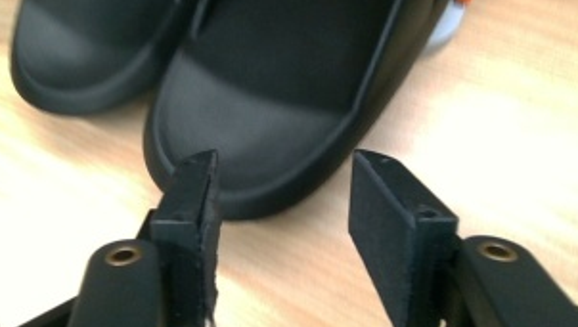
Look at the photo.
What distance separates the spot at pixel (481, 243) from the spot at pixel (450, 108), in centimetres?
15.0

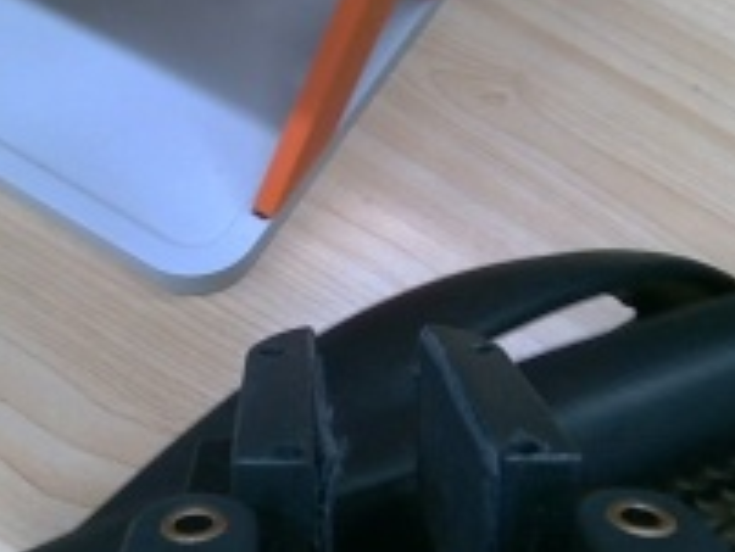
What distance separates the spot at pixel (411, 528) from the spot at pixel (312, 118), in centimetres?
14.0

